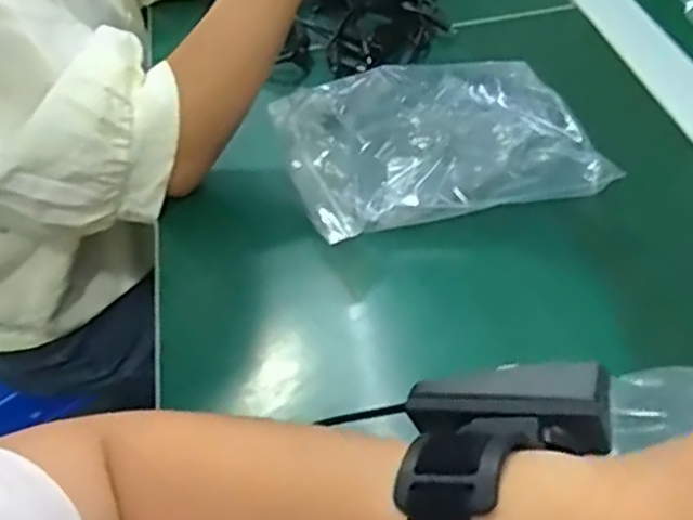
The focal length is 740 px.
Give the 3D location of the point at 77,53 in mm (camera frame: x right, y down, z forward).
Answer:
(-162, -124, 445)

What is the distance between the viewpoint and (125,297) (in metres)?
0.70

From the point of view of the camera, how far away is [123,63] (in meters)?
0.46

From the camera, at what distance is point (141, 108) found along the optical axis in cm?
47.7

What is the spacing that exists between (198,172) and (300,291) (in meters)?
0.11

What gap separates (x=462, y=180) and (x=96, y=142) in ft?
0.81

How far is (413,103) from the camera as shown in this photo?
58.5 centimetres

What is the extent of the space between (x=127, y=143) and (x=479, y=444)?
33.2cm

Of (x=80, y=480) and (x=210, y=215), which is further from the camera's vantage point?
(x=210, y=215)

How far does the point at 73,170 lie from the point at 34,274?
21.0 cm

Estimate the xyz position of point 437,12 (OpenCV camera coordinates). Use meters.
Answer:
(0.086, -0.231, 0.691)

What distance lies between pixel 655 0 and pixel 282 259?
20.93 inches

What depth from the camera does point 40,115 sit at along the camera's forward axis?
435 mm

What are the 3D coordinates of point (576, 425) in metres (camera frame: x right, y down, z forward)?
(0.080, 0.058, 0.258)

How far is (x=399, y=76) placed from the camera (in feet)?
2.00

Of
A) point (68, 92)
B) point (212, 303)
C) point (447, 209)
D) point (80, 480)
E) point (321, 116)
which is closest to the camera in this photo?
point (80, 480)

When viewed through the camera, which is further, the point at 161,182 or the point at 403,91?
the point at 403,91

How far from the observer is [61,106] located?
1.426 feet

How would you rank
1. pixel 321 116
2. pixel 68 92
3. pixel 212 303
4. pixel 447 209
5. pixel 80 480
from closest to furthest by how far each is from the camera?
1. pixel 80 480
2. pixel 68 92
3. pixel 447 209
4. pixel 321 116
5. pixel 212 303

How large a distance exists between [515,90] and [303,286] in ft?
0.76

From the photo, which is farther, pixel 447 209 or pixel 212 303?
pixel 212 303

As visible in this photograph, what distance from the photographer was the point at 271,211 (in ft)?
1.95

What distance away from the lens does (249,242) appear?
60.5 cm
